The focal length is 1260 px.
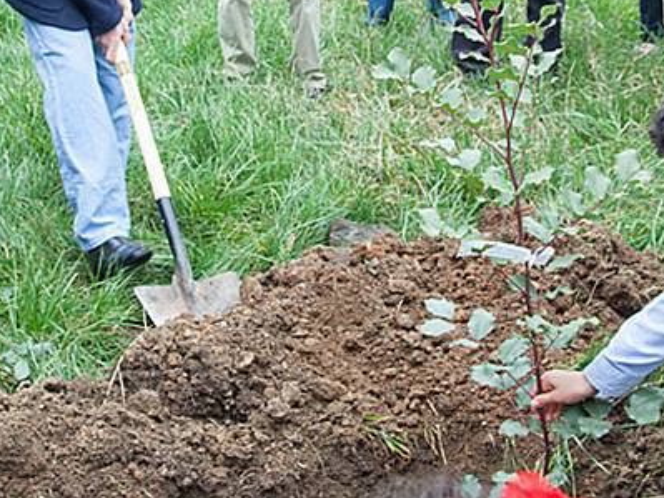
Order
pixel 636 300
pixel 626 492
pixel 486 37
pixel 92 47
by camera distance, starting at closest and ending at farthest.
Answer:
1. pixel 486 37
2. pixel 626 492
3. pixel 636 300
4. pixel 92 47

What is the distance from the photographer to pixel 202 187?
4465mm

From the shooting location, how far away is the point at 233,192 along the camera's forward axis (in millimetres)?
4443

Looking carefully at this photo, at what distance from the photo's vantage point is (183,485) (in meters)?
2.95

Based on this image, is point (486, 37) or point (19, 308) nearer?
point (486, 37)

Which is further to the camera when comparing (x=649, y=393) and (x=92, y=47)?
(x=92, y=47)

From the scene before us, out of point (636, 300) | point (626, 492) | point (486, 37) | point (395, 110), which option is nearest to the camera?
point (486, 37)

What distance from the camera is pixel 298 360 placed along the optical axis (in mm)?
3266

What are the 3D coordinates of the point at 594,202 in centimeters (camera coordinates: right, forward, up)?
(48, 233, 9)

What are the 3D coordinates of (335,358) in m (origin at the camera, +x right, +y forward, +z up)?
(0.01, 3.31, -0.28)

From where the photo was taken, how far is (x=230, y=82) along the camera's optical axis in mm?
5533

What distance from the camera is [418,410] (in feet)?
10.3

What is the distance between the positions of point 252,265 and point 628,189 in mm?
1308

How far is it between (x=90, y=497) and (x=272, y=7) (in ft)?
14.2

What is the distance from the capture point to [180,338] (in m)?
3.27

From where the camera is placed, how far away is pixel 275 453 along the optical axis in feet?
9.93

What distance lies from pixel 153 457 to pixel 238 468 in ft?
0.69

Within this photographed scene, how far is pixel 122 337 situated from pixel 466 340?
1059 mm

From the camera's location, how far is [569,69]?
560 centimetres

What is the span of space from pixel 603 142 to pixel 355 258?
4.73ft

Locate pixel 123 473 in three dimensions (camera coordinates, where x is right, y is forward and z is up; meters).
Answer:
(-0.47, 2.92, -0.51)

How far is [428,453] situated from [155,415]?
672mm

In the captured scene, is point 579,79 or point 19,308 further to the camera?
point 579,79
